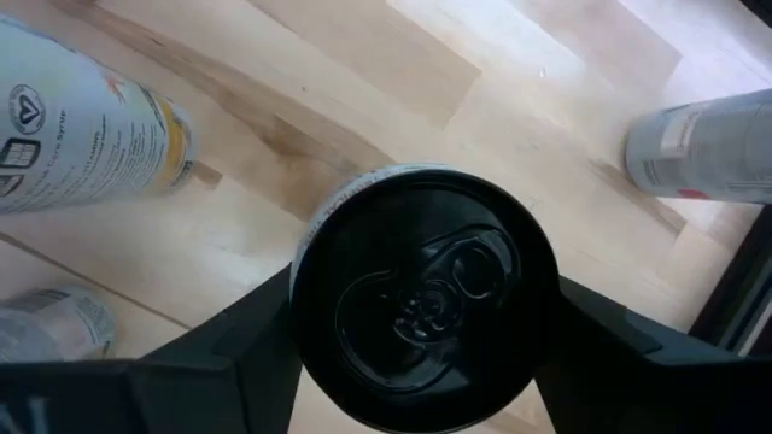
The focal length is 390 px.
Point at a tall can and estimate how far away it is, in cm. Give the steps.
Location: (697, 154)
Edge pixels: (699, 103), (699, 198)
Span in pixels = 198 - 103 = 95 px
Real span: about 5.2 cm
Depth = focal length * real span / span in pixels = 390 * 5.2 / 95 = 21.3 cm
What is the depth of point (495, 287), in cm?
8.1
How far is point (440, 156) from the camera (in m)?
0.237
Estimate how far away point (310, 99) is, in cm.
22.2
